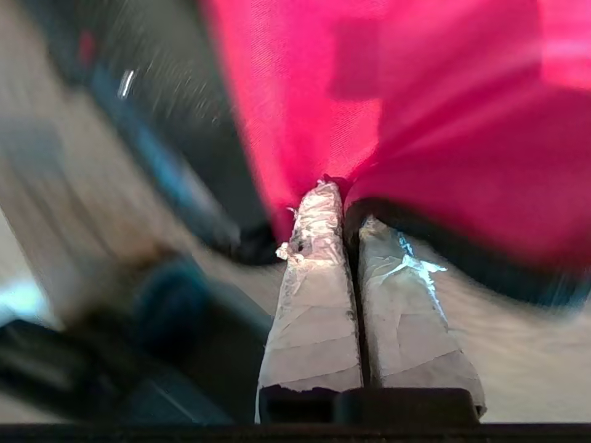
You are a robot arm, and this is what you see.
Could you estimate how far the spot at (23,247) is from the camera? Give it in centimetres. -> 68.4
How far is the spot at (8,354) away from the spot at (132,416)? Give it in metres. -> 0.160
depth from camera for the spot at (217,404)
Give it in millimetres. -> 367
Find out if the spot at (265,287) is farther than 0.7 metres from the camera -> No.
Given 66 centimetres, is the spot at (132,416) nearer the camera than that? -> Yes.
